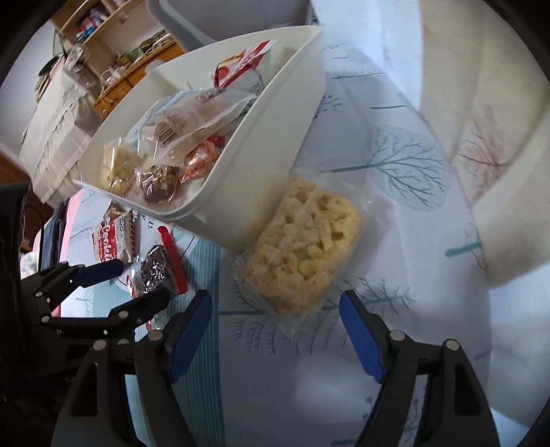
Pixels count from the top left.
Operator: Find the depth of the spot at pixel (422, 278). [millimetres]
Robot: Maybe 124 millimetres.
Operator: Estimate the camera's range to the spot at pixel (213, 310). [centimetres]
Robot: Close to 15.9 centimetres.
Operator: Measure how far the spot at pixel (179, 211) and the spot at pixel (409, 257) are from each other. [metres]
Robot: Close to 0.150 metres.
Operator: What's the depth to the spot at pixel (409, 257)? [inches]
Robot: Roughly 5.2 inches.
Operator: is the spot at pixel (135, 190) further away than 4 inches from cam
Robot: Yes
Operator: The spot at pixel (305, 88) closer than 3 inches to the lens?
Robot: No
